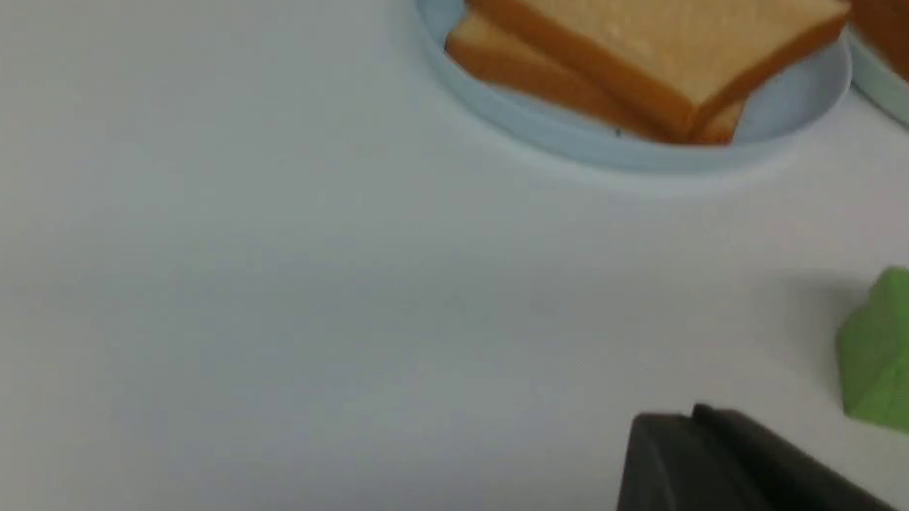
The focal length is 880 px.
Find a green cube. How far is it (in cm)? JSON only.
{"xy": [904, 354], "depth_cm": 24.5}
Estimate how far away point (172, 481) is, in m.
0.229
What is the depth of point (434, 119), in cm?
34.2
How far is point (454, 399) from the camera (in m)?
0.255
